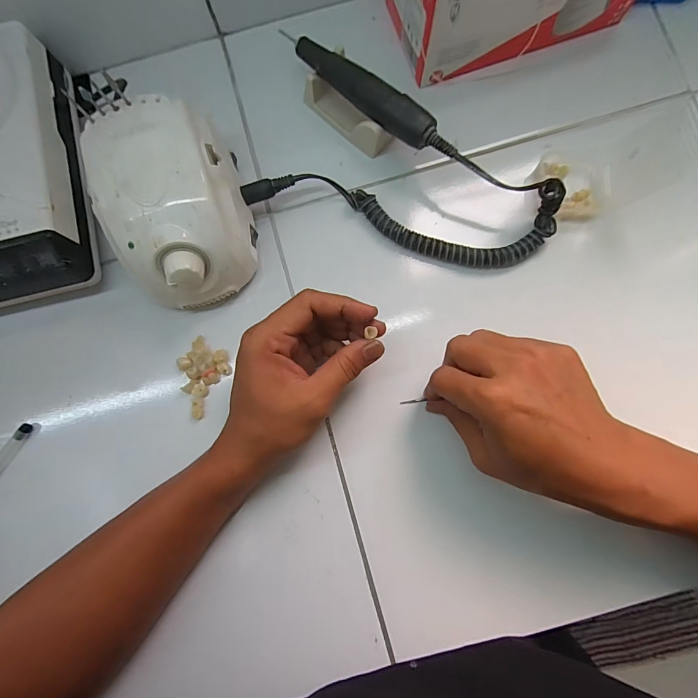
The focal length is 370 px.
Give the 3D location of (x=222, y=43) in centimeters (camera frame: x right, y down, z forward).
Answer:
(-12.6, -30.2, 38.0)

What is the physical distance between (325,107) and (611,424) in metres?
0.358

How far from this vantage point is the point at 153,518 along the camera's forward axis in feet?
0.863

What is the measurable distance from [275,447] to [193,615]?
6.69 inches

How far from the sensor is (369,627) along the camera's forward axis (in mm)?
297

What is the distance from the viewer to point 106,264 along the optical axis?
0.337 meters

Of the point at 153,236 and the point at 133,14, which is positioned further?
the point at 133,14

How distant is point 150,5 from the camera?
0.458m

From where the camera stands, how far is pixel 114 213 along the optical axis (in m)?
0.270

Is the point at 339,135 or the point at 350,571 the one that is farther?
the point at 339,135

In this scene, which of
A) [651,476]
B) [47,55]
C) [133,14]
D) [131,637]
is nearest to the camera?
[651,476]

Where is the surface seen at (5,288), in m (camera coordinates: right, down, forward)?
(-0.281, -0.049, 0.306)

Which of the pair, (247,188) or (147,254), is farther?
(247,188)

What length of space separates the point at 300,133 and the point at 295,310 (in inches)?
8.26

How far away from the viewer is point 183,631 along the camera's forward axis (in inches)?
11.40

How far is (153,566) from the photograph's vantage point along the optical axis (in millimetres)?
255

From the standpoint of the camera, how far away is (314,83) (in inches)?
13.42

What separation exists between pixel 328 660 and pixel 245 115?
48.8cm

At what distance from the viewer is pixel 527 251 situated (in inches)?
12.79

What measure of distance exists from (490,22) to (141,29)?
403 millimetres

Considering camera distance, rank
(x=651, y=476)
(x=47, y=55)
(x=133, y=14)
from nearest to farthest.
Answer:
(x=651, y=476) < (x=47, y=55) < (x=133, y=14)

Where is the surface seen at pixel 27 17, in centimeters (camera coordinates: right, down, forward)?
(-30.3, -31.1, 36.0)

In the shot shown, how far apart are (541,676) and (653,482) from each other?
0.146 meters
